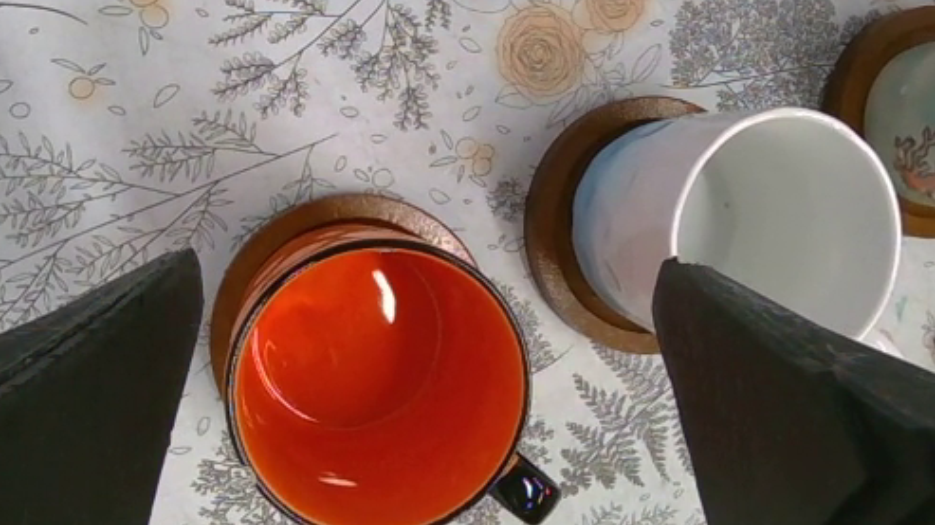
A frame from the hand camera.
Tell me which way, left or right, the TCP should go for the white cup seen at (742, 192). Hmm, right.
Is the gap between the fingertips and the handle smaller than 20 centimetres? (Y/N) Y.
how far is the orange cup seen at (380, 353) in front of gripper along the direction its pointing It's 6.9 centimetres.
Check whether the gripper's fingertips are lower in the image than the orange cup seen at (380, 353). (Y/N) N.
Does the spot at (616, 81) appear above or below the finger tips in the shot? In the shot, the spot at (616, 81) is above the finger tips.
